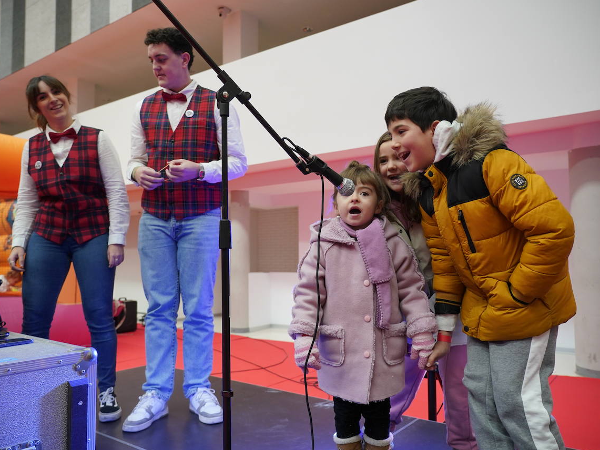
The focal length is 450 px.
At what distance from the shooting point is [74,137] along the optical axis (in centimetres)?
183

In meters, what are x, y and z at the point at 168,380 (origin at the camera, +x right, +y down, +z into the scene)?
(-0.51, 0.60, 1.73)

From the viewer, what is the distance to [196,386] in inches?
69.9

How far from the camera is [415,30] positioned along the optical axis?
3348mm

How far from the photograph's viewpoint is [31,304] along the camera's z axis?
67.8 inches

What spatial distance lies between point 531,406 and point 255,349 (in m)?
3.39

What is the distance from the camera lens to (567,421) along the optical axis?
222 cm

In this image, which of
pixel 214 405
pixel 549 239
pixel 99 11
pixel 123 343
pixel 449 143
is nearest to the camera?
pixel 549 239

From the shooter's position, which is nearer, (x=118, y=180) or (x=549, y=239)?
(x=549, y=239)

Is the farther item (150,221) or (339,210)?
(150,221)

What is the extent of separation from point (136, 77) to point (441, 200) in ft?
23.2

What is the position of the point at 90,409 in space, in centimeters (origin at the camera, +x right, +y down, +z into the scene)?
(-52, 46, 111)

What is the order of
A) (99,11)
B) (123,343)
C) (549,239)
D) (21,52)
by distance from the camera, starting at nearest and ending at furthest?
1. (549,239)
2. (123,343)
3. (99,11)
4. (21,52)

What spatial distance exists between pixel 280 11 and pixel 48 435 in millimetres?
5285

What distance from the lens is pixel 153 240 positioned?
1744 millimetres

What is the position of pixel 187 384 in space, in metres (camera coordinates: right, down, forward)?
(-0.45, 0.64, 1.79)

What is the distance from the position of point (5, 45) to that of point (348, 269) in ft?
25.4

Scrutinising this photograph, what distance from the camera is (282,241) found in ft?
20.4

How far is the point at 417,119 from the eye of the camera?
50.6 inches

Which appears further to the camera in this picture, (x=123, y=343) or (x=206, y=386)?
(x=123, y=343)

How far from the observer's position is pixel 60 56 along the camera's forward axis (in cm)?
628

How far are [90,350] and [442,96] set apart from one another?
3.94 feet

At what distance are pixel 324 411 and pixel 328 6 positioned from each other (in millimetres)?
4814
